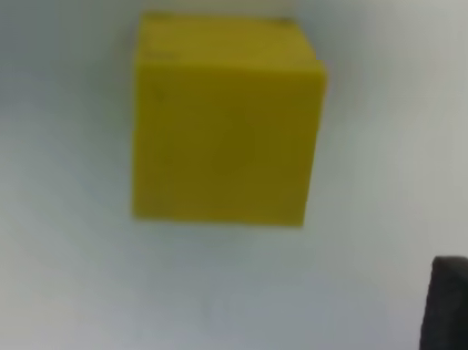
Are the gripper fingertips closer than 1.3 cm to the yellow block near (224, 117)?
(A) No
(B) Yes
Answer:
A
